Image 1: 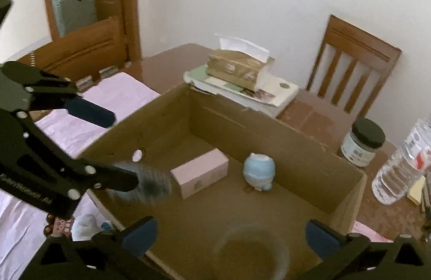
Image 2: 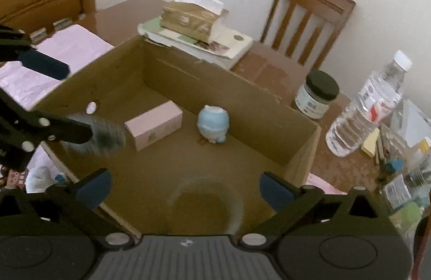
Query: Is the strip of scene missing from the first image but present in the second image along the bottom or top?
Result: bottom
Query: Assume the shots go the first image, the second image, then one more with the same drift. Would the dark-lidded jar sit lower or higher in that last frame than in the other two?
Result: higher
